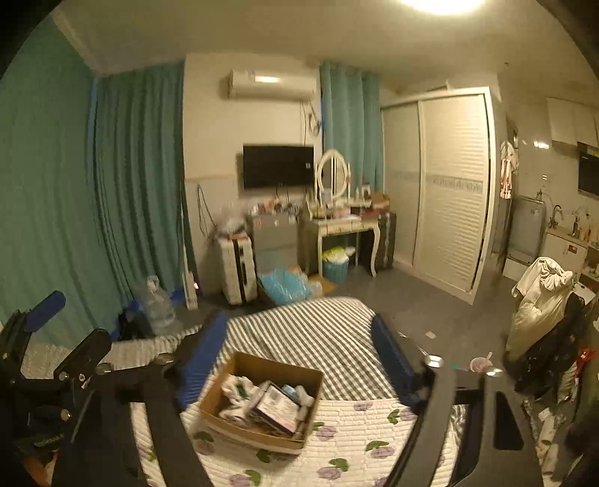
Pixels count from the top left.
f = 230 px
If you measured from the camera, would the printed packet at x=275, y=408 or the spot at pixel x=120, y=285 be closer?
printed packet at x=275, y=408
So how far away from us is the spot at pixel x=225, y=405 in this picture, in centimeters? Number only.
45.0
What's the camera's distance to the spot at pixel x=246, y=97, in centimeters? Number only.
180.9
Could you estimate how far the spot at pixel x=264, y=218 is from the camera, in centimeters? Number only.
188.3
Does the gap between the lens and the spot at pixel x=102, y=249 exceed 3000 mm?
Nope
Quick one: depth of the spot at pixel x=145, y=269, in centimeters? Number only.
190.1
